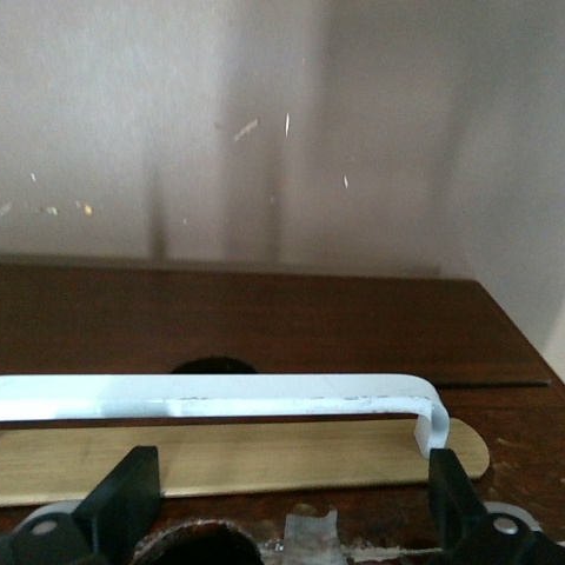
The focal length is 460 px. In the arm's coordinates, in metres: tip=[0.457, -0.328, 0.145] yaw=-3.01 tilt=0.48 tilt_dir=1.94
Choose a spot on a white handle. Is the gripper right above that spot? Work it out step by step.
White handle: at (37, 397)
Spot straight below the gripper: (296, 460)
Offset right in the image ≈ -0.078 m
Offset up in the image ≈ 0.039 m
Image right, in the arm's axes = (cos(yaw), sin(yaw)) = (cos(-3.01), sin(-3.01)) = (-0.991, -0.131)
Image up, in the arm's axes = (-sin(yaw), cos(yaw)) = (0.131, -0.991)
Move = offset right × image right + offset up × image up = -0.078 × (-0.991, -0.131) + 0.039 × (0.131, -0.991) = (0.082, -0.028) m
New position = tip + move = (0.457, -0.328) + (0.082, -0.028) = (0.539, -0.356) m
Distance to move = √(0.082² + (-0.028)²) = 0.087 m
Lined up (within 0.02 m)? 0.087 ≥ 0.02, so no
